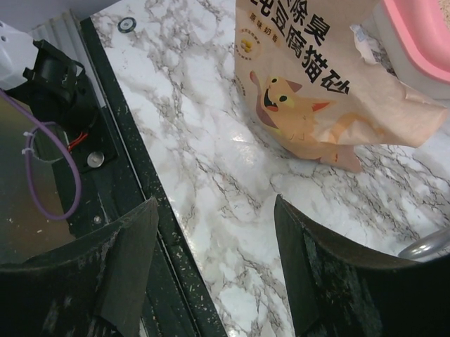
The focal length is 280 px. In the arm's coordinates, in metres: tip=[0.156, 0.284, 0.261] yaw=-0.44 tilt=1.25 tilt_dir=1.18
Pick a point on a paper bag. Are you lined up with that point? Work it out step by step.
Paper bag: pixel (325, 100)
Going straight down, the gripper lands at: (247, 250)
Offset right in the picture ≈ 0.096 m
Offset up in the picture ≈ 0.135 m
Picture right, in the arm's axes = (cos(yaw), sin(yaw)) = (cos(-0.44), sin(-0.44)) = (0.905, -0.426)
Picture up, in the arm's axes = (-sin(yaw), cos(yaw)) = (0.426, 0.905)
Move = offset right × picture right + offset up × picture up = 0.096 × (0.905, -0.426) + 0.135 × (0.426, 0.905) = (0.144, 0.081) m
Target = tip + move = (0.156, 0.284) + (0.144, 0.081) = (0.300, 0.365) m
Length of the move = √(0.144² + 0.081²) = 0.165 m
Lined up (within 0.02 m)? 0.165 ≥ 0.02, so no
